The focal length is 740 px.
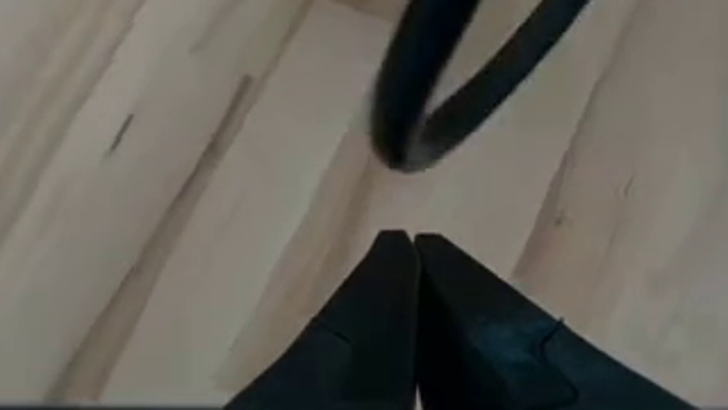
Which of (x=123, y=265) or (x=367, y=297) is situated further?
(x=123, y=265)

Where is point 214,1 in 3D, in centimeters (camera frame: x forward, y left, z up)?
(33.8, 7.0, 9.5)

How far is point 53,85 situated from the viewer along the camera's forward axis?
0.332m

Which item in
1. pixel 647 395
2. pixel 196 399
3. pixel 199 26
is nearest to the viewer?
pixel 647 395

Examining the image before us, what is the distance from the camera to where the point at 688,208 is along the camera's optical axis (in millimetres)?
326

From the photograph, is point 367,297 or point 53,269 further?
point 53,269

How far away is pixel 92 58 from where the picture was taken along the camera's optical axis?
1.095 feet

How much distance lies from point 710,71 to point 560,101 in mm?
72

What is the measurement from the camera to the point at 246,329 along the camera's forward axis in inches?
12.47

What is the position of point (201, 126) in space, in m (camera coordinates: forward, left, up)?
(0.330, 0.073, 0.036)

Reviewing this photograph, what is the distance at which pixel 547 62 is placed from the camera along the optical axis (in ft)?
1.100

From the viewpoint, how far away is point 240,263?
321 millimetres

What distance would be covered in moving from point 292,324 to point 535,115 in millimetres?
142

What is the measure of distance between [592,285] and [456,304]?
0.255 meters

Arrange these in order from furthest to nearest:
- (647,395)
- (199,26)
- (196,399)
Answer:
(199,26), (196,399), (647,395)

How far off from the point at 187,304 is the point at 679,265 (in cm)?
21.3

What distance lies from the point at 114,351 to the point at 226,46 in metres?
0.142

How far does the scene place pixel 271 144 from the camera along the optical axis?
1.078ft

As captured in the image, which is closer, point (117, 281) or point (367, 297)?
point (367, 297)

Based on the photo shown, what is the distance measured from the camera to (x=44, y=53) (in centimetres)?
33.4

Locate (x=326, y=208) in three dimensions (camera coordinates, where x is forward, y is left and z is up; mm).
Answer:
(325, 17, -1)

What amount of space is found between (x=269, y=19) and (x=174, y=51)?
0.152ft

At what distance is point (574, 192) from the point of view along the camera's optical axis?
1.073 ft
